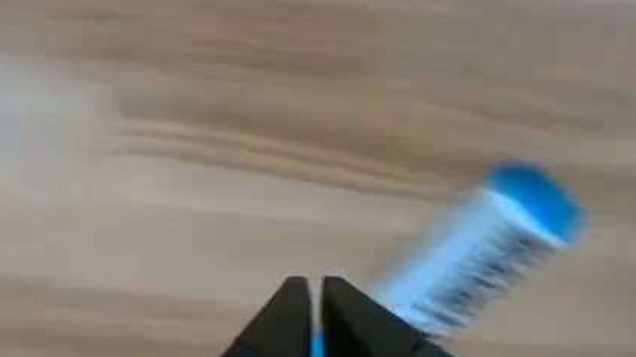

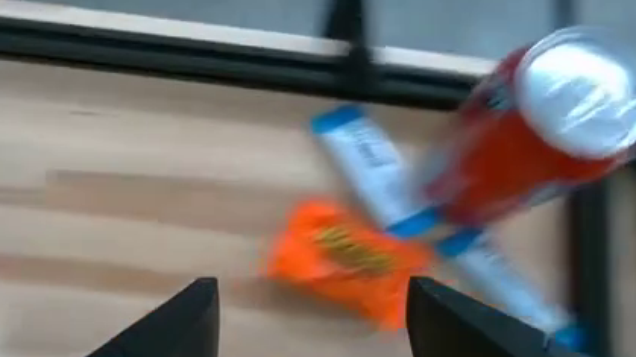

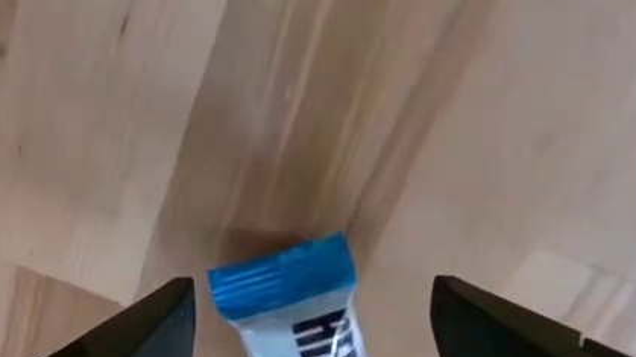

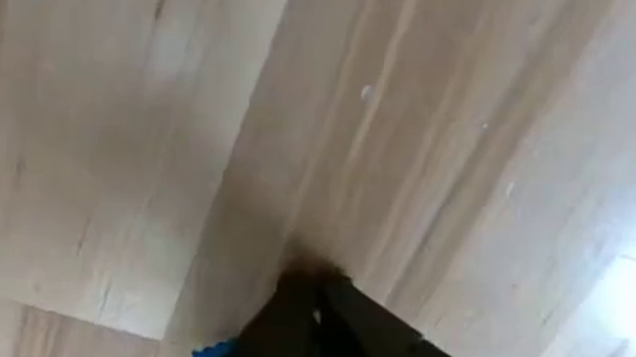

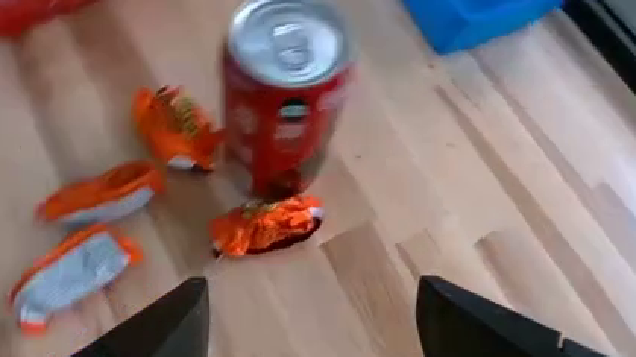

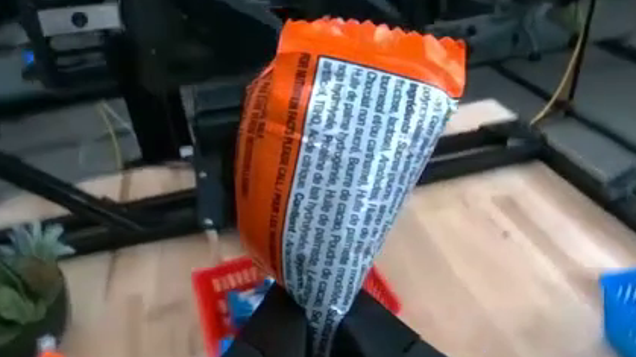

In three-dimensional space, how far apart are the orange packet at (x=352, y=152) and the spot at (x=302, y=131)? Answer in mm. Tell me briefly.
Just about 9 millimetres.
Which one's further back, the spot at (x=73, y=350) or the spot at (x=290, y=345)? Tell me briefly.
The spot at (x=73, y=350) is more distant.
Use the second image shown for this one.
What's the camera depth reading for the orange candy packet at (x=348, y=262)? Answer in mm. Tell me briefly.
I'd estimate 286 millimetres.
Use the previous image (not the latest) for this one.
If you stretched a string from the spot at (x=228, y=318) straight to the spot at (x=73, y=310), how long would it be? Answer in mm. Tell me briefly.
Somewhere around 92 millimetres.
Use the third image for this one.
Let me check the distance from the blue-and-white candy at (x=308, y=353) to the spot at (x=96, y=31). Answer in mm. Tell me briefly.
roughly 89 millimetres
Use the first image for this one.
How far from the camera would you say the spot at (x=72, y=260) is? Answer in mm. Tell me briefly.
Around 171 millimetres.
